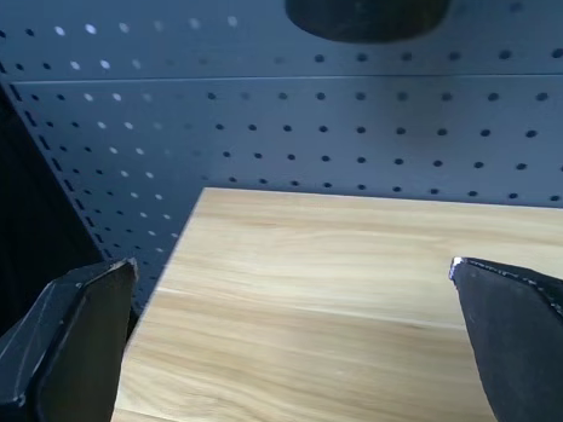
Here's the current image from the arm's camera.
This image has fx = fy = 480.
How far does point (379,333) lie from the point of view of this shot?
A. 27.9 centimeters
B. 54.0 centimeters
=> A. 27.9 centimeters
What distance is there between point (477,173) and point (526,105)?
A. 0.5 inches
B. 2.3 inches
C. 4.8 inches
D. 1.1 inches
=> B. 2.3 inches
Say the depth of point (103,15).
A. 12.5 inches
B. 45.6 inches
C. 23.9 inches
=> A. 12.5 inches
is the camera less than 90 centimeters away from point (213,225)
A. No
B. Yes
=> B. Yes
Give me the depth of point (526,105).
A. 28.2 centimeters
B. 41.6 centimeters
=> A. 28.2 centimeters
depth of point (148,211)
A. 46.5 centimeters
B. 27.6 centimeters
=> A. 46.5 centimeters
